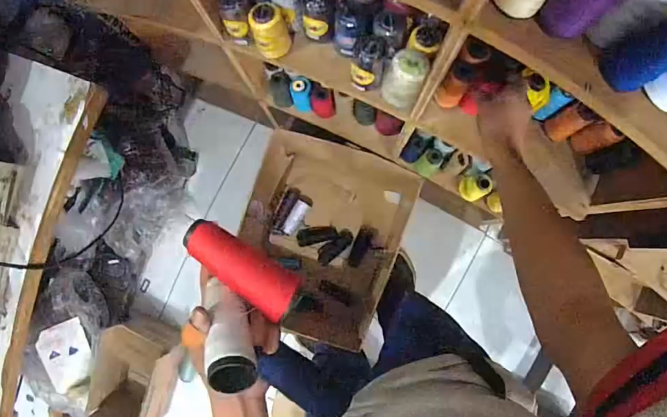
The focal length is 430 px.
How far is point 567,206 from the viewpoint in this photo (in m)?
0.650

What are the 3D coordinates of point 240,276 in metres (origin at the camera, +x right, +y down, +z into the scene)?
(-0.078, 0.055, 0.345)

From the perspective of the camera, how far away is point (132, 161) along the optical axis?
1102mm

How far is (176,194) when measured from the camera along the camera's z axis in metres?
1.285

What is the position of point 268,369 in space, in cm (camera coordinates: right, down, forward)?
(-5.9, 14.2, 35.6)

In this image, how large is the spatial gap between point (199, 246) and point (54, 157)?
45.0 centimetres

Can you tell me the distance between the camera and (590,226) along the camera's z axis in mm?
644

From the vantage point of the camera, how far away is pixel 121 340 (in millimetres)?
1105

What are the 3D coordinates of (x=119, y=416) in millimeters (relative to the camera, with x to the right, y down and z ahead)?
(-676, 617, 1075)

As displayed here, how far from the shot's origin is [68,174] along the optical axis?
24.48 inches

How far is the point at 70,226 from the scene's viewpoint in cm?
109.4

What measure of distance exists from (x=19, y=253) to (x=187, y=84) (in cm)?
88.0

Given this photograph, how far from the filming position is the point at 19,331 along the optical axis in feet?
1.976

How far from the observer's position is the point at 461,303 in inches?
49.76
